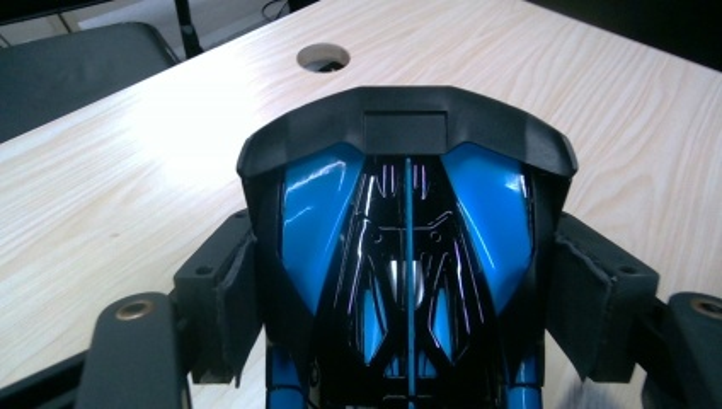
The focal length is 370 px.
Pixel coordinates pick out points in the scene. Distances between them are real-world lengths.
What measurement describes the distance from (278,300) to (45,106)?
855mm

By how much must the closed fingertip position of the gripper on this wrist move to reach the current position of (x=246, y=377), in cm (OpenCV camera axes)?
(-6.6, 7.7, 6.6)

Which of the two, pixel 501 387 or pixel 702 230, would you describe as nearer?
pixel 501 387

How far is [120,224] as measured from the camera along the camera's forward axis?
0.229 meters

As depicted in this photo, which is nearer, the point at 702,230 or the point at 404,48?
the point at 702,230

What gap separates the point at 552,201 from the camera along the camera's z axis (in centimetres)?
7.6

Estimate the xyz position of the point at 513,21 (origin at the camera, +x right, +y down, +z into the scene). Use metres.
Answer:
(0.166, -0.201, 0.402)

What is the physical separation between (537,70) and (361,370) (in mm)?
358

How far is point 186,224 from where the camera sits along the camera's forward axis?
0.758ft

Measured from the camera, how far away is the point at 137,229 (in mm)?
227

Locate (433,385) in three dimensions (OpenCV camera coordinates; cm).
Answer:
(1.4, 3.5, 7.1)

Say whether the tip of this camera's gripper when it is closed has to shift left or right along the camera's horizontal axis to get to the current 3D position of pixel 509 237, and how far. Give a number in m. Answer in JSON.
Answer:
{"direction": "right", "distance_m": 0.020}

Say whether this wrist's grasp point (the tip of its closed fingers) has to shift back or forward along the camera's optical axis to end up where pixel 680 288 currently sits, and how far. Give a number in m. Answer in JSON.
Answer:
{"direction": "forward", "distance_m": 0.103}

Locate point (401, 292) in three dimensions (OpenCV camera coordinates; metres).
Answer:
(0.008, 0.017, 0.072)

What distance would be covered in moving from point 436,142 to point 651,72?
0.400m

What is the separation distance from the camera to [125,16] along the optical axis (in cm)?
134.8

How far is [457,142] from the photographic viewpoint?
7.4cm

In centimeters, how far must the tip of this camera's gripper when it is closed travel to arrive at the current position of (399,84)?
24.3

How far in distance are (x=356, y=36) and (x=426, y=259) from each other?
351mm

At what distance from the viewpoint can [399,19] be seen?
15.56 inches

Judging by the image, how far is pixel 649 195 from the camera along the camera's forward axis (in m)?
0.259

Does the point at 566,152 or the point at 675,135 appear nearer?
the point at 566,152

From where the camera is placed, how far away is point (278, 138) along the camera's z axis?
0.241 feet

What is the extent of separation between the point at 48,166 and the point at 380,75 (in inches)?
10.37

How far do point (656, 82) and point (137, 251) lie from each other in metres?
0.450

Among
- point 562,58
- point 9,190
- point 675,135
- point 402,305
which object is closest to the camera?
point 402,305

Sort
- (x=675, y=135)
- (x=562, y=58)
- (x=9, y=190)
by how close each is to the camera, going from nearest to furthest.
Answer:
(x=9, y=190), (x=675, y=135), (x=562, y=58)
